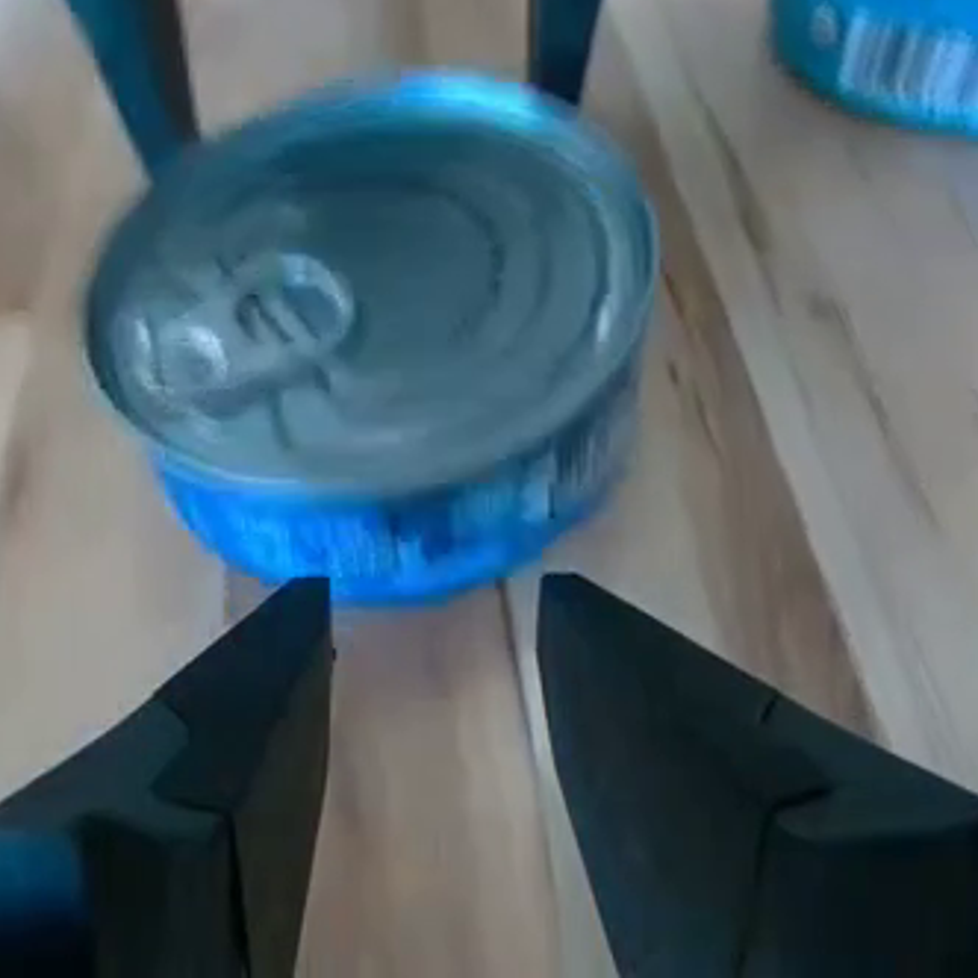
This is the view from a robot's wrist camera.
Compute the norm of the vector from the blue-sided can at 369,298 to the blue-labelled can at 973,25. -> approximately 4.8 inches
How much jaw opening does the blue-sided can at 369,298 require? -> approximately 3.1 inches
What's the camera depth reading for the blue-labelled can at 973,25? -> approximately 6.5 inches
